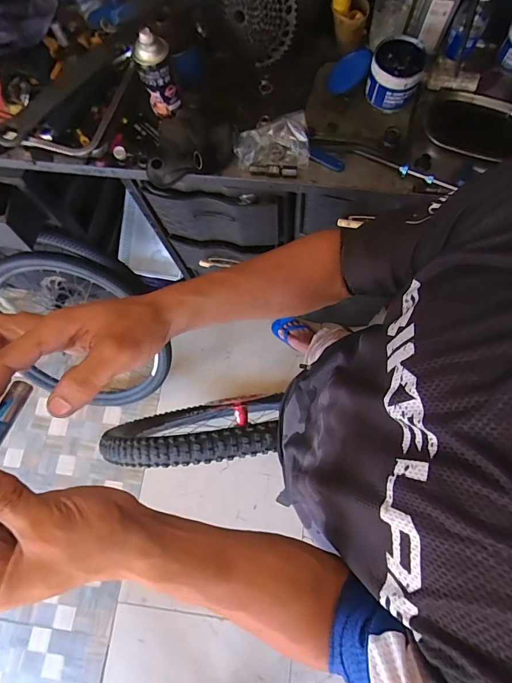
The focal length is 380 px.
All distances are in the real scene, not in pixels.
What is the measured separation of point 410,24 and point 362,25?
0.320ft

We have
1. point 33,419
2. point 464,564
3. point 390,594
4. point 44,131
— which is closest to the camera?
point 464,564

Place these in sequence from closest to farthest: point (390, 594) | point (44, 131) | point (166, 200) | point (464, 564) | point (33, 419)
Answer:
point (464, 564) → point (390, 594) → point (44, 131) → point (166, 200) → point (33, 419)

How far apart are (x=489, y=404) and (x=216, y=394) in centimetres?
137.1

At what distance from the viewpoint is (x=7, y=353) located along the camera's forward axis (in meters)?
0.277

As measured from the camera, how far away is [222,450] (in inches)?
29.58

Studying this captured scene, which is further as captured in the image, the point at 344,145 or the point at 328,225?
the point at 328,225

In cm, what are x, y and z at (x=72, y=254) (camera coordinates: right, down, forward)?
(-53.1, -25.7, 112.0)

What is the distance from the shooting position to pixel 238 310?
37.9 cm

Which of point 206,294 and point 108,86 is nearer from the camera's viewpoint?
point 206,294

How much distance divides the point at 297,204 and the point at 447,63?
1.418ft

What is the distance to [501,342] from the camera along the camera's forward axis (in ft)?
0.690

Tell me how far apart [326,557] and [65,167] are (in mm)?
827

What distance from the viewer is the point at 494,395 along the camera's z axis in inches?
8.03

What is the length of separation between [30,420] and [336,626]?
4.974 ft

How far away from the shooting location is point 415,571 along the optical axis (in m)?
0.245

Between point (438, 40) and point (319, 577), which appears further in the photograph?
point (438, 40)

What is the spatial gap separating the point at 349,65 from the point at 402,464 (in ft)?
2.760

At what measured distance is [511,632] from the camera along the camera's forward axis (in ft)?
0.615

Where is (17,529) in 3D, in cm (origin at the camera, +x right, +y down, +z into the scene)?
(-14.9, 11.7, 25.6)

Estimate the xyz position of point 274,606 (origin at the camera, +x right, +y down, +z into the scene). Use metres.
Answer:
(0.017, 0.227, 0.343)

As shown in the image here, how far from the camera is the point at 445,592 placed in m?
0.219

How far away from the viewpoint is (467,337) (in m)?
0.232
